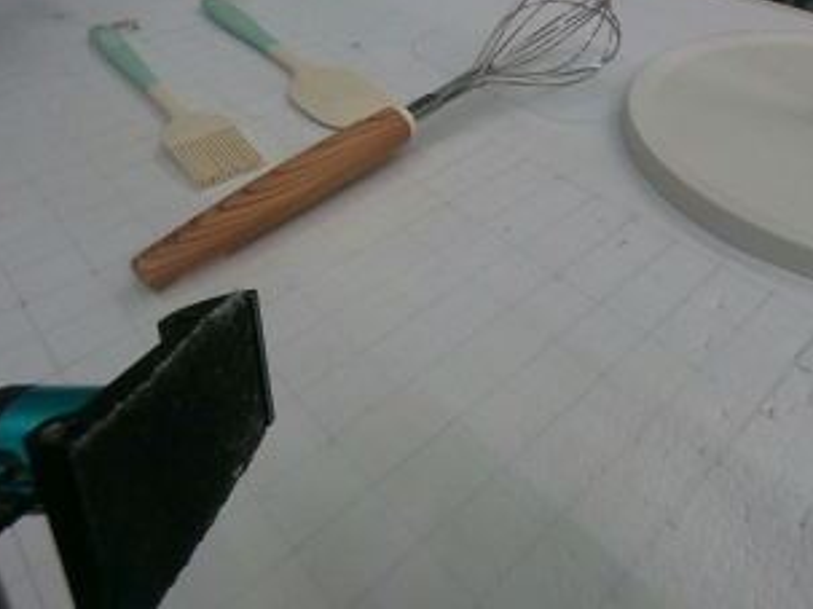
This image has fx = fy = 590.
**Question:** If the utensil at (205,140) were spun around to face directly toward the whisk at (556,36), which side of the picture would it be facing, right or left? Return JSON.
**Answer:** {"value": "right"}

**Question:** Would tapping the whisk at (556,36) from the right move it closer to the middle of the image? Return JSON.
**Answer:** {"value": "yes"}

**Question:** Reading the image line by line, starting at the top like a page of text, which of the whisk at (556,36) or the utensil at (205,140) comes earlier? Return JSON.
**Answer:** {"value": "the whisk"}

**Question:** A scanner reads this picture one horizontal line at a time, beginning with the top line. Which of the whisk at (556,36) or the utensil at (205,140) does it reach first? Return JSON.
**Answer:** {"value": "the whisk"}

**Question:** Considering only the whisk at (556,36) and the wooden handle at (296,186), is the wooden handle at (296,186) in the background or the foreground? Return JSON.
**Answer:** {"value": "the foreground"}

